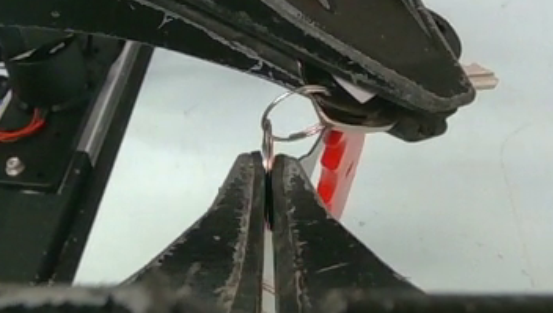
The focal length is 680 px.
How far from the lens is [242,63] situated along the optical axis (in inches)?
6.21

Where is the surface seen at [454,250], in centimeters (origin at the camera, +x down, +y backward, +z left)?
(6.5, -48.2, -12.5)

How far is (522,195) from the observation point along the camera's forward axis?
50.8 centimetres

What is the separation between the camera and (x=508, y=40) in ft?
2.03

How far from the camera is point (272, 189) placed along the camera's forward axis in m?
0.12

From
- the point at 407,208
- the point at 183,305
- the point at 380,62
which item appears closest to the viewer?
the point at 183,305

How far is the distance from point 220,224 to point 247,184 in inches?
0.73

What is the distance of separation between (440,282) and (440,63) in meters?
0.34

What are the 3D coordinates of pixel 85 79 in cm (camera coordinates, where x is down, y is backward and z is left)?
(-6.6, -56.7, 16.1)

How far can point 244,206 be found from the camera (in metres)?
0.11

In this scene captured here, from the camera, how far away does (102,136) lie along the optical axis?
557 mm

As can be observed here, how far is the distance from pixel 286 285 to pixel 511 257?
1.415 ft

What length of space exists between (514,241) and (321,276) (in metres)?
0.44

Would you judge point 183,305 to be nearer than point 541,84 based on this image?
Yes

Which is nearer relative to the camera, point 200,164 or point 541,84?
point 200,164

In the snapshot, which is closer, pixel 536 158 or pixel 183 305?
pixel 183 305

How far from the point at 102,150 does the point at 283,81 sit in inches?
16.41

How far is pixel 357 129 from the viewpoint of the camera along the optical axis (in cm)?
15.4

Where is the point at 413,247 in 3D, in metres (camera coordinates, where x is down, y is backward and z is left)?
(0.063, -0.484, -0.097)

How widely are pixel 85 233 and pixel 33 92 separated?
126mm

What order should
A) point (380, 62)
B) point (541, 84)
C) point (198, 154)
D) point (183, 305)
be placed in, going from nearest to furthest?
point (183, 305), point (380, 62), point (198, 154), point (541, 84)

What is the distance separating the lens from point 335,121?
15.4 centimetres

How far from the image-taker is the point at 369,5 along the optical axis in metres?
0.15
